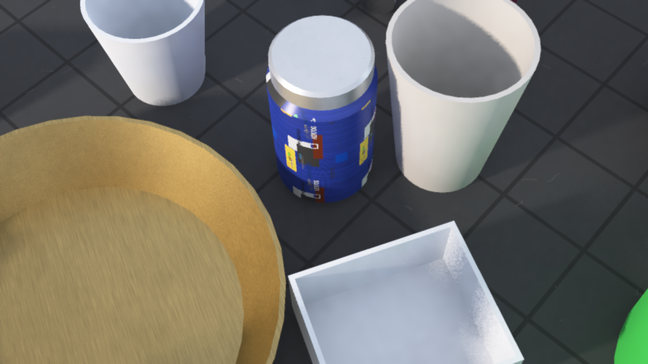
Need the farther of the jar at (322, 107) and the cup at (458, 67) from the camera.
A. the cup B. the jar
A. the cup
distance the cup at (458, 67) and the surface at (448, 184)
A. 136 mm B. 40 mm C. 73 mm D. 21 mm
C. 73 mm
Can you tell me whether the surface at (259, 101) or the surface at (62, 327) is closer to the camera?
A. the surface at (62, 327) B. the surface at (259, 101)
A. the surface at (62, 327)
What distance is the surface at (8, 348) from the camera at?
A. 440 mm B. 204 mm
A. 440 mm
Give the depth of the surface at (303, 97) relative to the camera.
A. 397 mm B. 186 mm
A. 397 mm
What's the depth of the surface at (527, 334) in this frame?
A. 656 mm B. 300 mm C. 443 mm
C. 443 mm
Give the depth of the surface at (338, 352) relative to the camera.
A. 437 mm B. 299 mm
A. 437 mm
